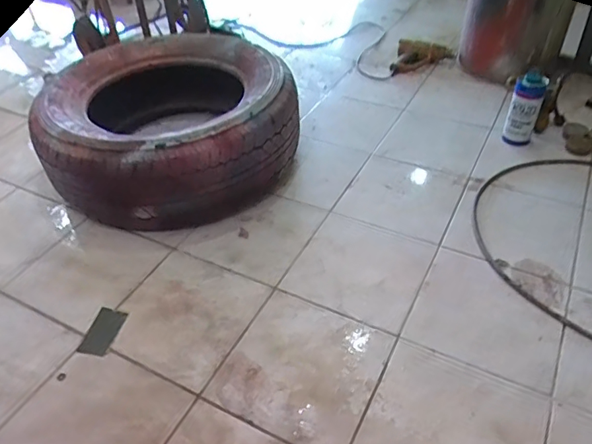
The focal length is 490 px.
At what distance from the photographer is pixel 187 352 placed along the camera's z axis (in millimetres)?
1019

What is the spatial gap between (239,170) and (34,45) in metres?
1.631

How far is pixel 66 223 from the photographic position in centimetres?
132.7

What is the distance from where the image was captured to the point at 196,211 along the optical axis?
123.6 cm

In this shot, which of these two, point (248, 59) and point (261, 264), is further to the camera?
point (248, 59)

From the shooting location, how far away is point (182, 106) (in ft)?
5.301

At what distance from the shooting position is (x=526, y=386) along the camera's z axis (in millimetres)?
922

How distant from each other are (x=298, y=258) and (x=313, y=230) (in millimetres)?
94

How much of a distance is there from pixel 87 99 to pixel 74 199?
33.1 cm

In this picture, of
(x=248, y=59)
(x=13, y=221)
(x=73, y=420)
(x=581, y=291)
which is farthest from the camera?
(x=248, y=59)

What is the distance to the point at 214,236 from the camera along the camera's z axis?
4.151 feet

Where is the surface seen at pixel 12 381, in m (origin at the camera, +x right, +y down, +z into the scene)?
(-0.562, 0.316, 0.971)

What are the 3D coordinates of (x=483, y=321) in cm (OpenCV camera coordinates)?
(39.1, 20.8, 102.5)

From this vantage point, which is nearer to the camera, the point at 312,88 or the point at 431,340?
the point at 431,340

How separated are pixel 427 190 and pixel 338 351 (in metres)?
0.535

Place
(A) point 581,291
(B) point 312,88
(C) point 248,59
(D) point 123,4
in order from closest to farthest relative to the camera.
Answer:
(A) point 581,291 → (C) point 248,59 → (B) point 312,88 → (D) point 123,4

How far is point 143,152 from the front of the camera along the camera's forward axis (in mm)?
1132

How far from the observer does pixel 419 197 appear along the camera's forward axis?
4.235 ft

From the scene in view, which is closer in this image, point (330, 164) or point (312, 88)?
point (330, 164)

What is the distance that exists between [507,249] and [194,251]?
2.783 ft

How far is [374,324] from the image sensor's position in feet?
3.441

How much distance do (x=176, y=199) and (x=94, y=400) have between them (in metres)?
0.474

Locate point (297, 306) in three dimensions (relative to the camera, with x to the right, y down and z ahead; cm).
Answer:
(0.4, 18.9, 109.2)
